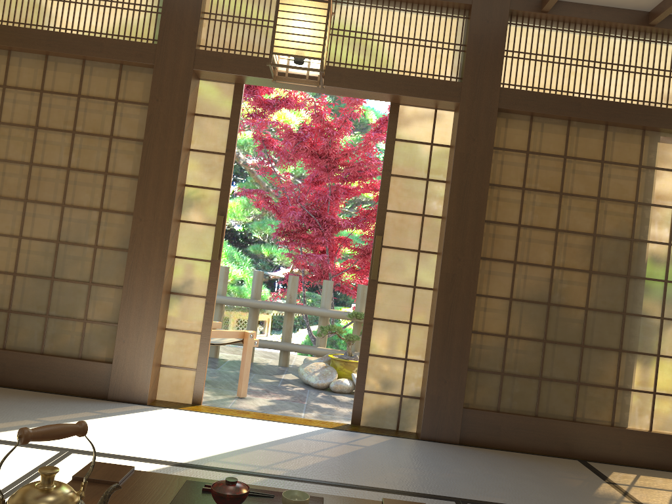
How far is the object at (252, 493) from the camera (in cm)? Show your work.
Edge pixels: (202, 489), (274, 495)
Physical size ~ 20.3 cm
Size in pixels = sqrt((274 - 202)**2 + (495 - 489)**2) = 72 px
Focal length ~ 580 px
Distance from the camera = focal length * physical size / size in pixels = 580 * 20.3 / 72 = 163.5 cm
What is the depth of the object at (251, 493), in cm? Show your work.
Edge pixels: (202, 489), (273, 494)
Physical size ~ 20.3 cm
Size in pixels = sqrt((273 - 202)**2 + (494 - 489)**2) = 71 px
Distance from the camera = focal length * physical size / size in pixels = 580 * 20.3 / 71 = 165.8 cm
